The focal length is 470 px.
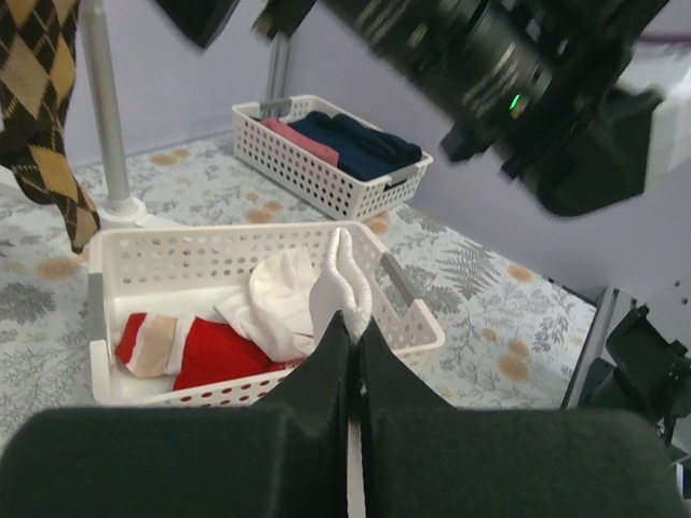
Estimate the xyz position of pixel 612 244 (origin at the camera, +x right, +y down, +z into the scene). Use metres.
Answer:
(0.433, -0.024, 0.730)

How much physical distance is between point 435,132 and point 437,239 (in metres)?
0.211

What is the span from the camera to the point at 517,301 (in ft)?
2.169

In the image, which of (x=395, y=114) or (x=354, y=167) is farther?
(x=395, y=114)

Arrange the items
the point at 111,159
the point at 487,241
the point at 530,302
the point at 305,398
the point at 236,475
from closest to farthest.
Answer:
the point at 236,475 < the point at 305,398 < the point at 111,159 < the point at 530,302 < the point at 487,241

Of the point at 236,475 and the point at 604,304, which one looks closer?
the point at 236,475

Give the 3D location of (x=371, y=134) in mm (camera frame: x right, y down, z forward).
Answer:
(48, -221, 826)

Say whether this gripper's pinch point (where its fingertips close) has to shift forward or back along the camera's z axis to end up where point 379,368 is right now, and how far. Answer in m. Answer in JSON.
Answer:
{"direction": "back", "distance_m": 0.051}

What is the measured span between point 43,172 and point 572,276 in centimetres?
75.9

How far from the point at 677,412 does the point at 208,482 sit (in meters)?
0.517

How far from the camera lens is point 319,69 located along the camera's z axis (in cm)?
91.6

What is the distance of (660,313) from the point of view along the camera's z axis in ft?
1.341

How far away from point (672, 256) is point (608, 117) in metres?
0.602

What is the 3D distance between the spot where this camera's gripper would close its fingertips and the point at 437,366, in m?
0.403

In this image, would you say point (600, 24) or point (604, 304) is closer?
point (600, 24)

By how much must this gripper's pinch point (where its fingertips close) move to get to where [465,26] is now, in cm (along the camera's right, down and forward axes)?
(4.8, -12.1, 4.9)

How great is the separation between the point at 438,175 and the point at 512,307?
307 millimetres

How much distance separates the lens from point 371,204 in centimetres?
72.2

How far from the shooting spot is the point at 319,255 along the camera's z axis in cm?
57.8

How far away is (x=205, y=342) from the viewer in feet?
1.508

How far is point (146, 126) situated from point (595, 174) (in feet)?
2.384

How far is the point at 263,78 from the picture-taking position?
942mm

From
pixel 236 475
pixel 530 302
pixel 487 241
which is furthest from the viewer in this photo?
pixel 487 241

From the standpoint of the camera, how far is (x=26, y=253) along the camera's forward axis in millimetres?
526

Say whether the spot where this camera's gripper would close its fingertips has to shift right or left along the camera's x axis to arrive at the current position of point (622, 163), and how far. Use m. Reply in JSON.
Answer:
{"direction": "right", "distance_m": 0.137}

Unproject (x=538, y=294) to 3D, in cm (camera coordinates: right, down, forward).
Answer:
(29.1, 5.3, 68.7)

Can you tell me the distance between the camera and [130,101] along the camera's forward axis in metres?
0.727
